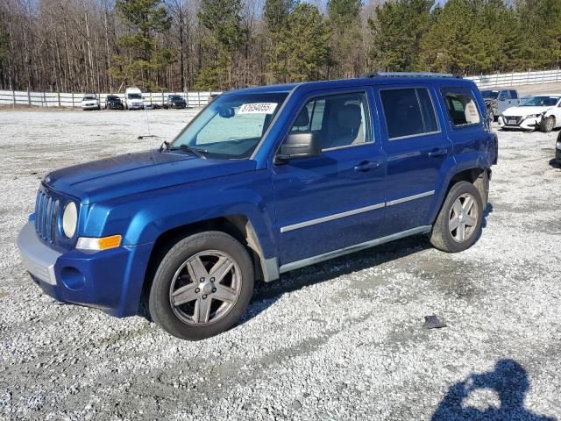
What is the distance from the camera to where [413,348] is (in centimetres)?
347

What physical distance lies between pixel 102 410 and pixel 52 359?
793mm

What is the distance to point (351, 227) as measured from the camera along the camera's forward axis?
430 cm

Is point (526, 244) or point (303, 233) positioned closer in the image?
point (303, 233)

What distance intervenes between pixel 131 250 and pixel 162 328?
0.71 meters

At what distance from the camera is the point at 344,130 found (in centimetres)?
429

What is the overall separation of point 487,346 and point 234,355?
1864 millimetres

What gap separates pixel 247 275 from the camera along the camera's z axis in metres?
3.71

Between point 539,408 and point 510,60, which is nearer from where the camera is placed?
point 539,408

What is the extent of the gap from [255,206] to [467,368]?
74.3 inches

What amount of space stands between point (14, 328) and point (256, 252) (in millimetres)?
2066

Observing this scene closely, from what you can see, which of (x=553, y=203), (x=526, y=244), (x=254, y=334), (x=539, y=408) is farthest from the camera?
(x=553, y=203)

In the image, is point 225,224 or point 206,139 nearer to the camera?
point 225,224

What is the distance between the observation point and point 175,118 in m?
31.4

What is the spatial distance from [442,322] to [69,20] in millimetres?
84666

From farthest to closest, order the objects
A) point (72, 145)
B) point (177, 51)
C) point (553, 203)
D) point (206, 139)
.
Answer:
point (177, 51)
point (72, 145)
point (553, 203)
point (206, 139)

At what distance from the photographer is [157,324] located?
3756 millimetres

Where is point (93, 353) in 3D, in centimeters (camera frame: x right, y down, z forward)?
(-138, 106, 347)

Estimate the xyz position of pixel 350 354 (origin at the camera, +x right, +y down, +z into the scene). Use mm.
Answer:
(502, 1040, 3391)

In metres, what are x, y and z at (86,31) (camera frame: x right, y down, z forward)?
(-30.34, -28.01, 73.50)

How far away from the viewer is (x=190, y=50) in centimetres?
7681

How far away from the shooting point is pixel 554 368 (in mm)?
3188

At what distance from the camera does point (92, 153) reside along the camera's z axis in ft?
46.5
